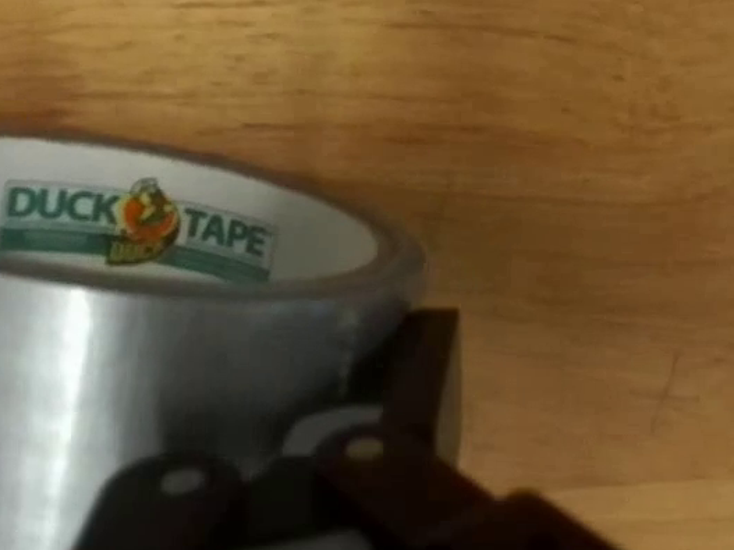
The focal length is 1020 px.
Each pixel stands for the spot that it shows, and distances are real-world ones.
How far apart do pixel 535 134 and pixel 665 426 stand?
7.2 cm

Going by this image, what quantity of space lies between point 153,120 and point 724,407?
0.134 metres

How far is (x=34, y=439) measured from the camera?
13.3 centimetres

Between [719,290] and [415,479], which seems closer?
[415,479]

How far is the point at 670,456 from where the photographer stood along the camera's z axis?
22.3 cm

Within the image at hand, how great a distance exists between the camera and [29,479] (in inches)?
5.29

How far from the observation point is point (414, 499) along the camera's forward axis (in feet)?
0.355

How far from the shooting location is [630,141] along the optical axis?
204mm

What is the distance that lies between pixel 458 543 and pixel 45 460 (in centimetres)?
6.2

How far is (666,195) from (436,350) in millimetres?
87

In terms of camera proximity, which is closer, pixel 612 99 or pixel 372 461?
pixel 372 461

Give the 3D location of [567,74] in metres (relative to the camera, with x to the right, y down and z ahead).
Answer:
(0.040, -0.040, 0.201)

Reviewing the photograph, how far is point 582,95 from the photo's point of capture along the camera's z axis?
0.202 metres

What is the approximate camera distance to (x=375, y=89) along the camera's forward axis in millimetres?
204

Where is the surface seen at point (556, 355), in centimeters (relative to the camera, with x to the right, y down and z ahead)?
(4.1, 1.7, 21.8)

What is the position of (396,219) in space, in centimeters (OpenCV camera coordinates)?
(0.6, -1.1, 21.1)

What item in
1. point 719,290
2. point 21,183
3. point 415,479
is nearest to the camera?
point 415,479

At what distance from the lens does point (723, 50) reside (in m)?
0.198

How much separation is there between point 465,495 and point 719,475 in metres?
0.137

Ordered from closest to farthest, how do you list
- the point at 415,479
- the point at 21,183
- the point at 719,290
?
the point at 415,479
the point at 21,183
the point at 719,290

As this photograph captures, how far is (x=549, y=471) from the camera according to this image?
225 millimetres

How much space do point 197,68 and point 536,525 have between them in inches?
5.32
